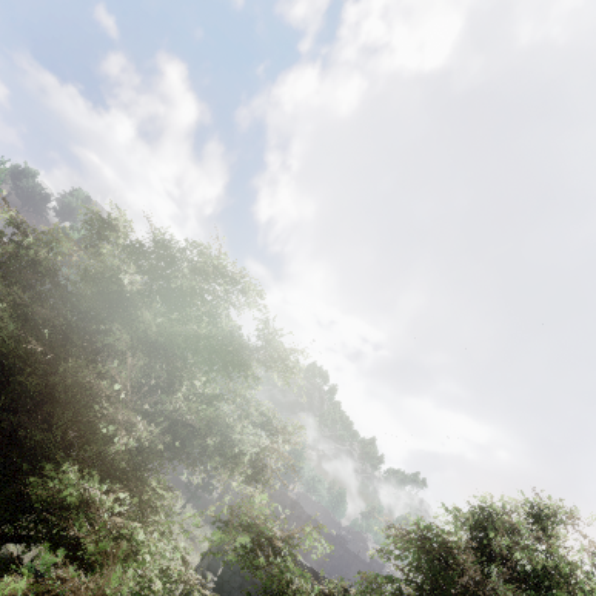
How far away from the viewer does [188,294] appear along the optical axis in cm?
980

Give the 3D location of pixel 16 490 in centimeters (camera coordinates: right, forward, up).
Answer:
(-381, 631, -262)

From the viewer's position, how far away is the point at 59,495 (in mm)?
5605

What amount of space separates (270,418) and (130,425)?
4464mm

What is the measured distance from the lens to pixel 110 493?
6.24m

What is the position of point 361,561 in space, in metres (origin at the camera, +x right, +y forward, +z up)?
(7.11, 53.78, -30.16)

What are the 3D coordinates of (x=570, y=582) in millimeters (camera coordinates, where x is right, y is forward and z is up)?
(3792, 6673, -4004)

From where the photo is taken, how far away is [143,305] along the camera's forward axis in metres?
8.16

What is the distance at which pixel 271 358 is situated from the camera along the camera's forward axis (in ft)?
30.3

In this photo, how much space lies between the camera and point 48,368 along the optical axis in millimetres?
6864

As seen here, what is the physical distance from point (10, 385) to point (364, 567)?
185 feet

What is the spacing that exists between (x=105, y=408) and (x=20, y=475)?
1.34m

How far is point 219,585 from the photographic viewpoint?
15951 mm

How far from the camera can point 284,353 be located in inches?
360

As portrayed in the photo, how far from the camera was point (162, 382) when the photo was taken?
10.4 metres

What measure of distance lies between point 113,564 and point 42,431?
5.14 m
